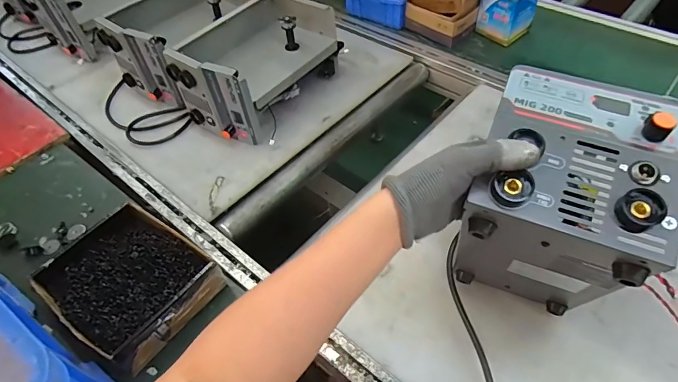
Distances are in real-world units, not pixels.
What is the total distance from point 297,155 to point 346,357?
0.399m

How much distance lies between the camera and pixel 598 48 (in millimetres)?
875

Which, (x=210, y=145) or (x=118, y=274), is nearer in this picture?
(x=118, y=274)

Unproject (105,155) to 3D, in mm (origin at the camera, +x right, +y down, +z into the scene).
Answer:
(-441, -65, 794)

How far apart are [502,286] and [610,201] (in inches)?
10.11

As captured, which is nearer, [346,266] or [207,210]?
[346,266]

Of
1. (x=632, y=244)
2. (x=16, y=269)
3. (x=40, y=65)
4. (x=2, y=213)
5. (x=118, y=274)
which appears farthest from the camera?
(x=40, y=65)

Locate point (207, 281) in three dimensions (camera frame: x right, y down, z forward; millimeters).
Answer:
(-174, 121, 544)

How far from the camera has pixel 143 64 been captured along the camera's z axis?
0.838 metres

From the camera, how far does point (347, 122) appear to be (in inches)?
32.81

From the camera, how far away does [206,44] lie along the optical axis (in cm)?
81.6

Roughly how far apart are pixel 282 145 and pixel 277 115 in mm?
74

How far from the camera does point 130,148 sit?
0.818 metres

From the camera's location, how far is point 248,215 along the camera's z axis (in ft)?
2.333

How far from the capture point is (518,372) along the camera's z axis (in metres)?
0.497

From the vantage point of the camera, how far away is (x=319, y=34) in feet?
2.815

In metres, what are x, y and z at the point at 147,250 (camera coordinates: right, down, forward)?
(-0.272, 0.086, 0.588)

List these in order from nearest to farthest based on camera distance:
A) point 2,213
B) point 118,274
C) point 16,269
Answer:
point 118,274
point 16,269
point 2,213

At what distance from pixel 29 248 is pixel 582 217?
0.758 metres

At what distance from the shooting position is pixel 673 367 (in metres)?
0.485

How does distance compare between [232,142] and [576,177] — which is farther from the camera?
[232,142]

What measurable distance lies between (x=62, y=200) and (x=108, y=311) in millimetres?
292
